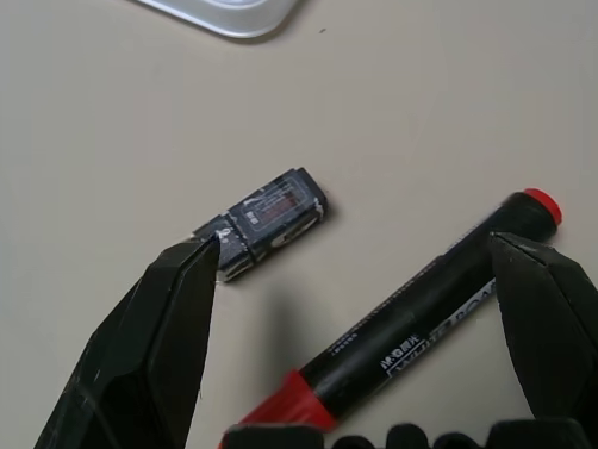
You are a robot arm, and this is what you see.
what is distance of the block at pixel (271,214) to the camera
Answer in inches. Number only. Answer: 5.8
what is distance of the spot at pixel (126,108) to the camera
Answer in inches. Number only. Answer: 6.9
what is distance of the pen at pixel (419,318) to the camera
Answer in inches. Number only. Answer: 5.2
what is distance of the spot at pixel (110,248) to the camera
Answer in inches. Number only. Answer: 6.2
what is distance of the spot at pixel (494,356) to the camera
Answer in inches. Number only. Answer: 5.3
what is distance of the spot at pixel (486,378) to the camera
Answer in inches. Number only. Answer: 5.2
